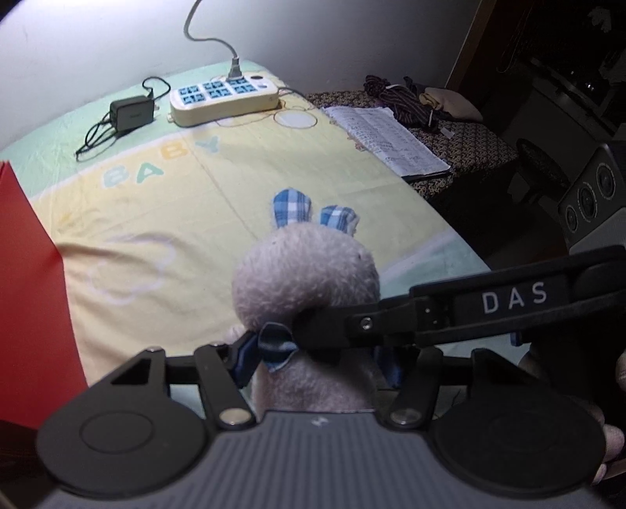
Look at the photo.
In terms of distance from the camera, does the spot at (186, 184) exceed the spot at (561, 173)? no
which is deeper the spot at (434, 86) or the spot at (430, 299) the spot at (434, 86)
Quick check: how far is the spot at (317, 65) from the spot at (263, 298)? 78.0 centimeters
What's the camera depth reading for the spot at (317, 65)? 67.4 centimeters
Which one is closer up, the spot at (263, 298) or the spot at (410, 327)? the spot at (410, 327)
What's the straight distance from the spot at (430, 299) over to the spot at (186, 184)? 29.2 centimeters
